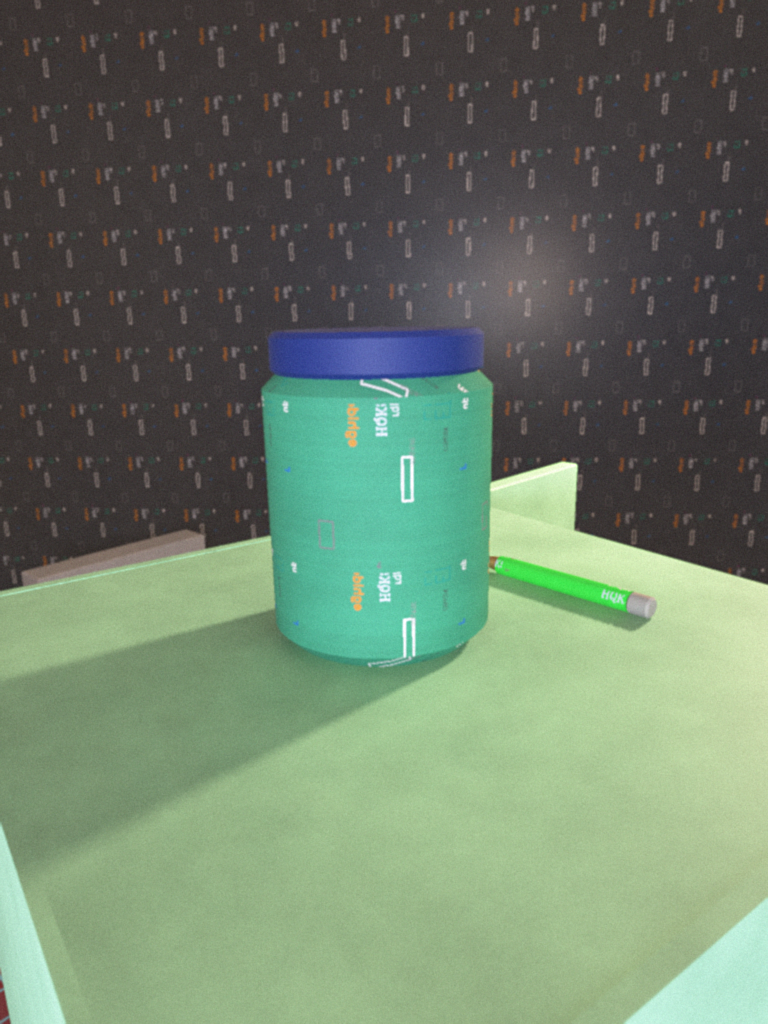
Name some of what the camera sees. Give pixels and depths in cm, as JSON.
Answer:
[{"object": "jar", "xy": [379, 490], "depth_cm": 23.9}]

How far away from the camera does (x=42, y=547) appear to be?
9.748 feet

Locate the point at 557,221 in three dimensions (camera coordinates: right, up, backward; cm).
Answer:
(57.6, 96.4, -244.9)

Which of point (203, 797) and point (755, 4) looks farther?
point (755, 4)

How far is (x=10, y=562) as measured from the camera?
300.5cm

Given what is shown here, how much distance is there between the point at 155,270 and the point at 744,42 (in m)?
2.038

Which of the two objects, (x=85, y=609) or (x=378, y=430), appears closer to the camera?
(x=378, y=430)

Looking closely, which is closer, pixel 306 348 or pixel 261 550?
pixel 306 348

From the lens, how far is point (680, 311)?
2.480 m

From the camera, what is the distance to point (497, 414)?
2.636 m

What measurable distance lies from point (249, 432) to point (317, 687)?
2.575 metres

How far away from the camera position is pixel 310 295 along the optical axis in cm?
259.8

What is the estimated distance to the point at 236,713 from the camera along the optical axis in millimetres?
233

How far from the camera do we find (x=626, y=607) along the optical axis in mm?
300

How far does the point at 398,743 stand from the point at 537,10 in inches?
105.72

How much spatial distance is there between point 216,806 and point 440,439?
127 millimetres

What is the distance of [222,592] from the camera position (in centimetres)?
33.5

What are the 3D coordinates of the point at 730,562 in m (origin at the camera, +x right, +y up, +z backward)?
(1.260, -0.184, -2.684)
